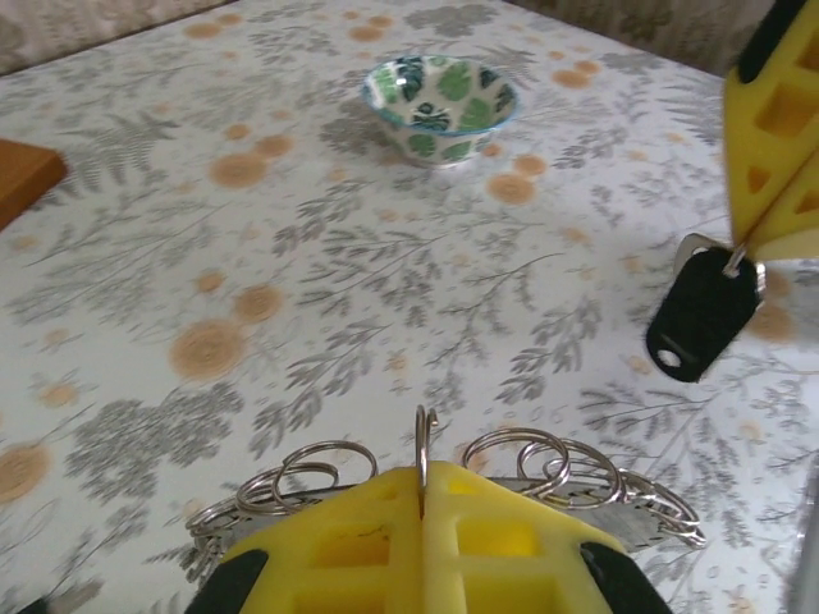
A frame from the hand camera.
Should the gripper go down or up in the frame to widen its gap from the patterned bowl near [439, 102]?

down

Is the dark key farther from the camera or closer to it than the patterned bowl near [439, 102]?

closer

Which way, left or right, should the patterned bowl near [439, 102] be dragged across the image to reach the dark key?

right

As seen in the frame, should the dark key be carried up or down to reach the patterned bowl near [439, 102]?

up

